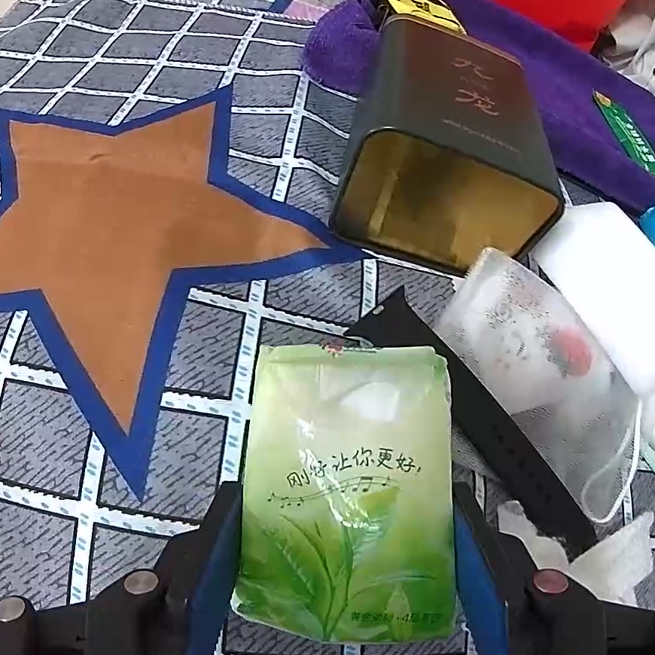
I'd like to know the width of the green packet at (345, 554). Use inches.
That'd be about 1.9 in.

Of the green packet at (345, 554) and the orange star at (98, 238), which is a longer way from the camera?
My answer is the orange star.

